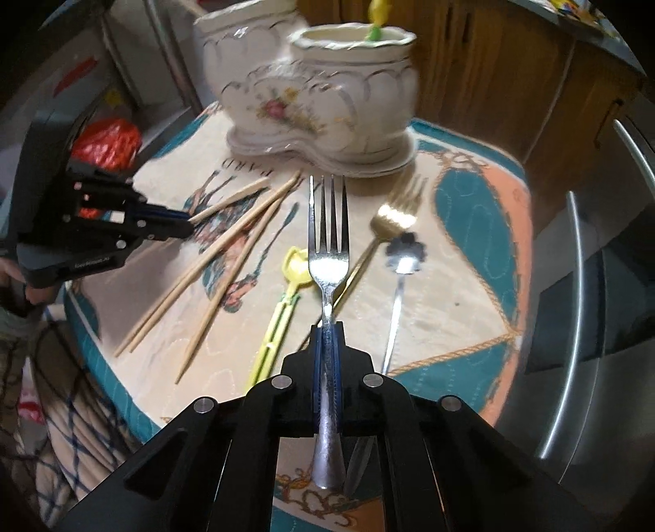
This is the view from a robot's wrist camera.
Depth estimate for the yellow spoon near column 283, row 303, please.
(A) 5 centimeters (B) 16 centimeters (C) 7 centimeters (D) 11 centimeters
B
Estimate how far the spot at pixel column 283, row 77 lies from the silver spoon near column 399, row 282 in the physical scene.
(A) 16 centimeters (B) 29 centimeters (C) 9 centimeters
A
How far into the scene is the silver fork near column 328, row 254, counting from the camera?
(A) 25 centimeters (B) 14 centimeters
B
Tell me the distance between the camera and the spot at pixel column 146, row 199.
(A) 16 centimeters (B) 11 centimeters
A
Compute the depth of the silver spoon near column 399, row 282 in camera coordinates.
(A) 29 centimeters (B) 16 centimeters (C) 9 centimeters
B
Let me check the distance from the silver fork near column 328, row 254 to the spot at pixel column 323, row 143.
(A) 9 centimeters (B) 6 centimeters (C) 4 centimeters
A
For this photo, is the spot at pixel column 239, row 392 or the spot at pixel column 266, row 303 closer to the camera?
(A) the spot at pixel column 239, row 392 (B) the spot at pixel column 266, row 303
A
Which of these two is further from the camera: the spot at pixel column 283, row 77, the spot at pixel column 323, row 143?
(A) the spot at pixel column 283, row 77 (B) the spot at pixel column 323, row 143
B
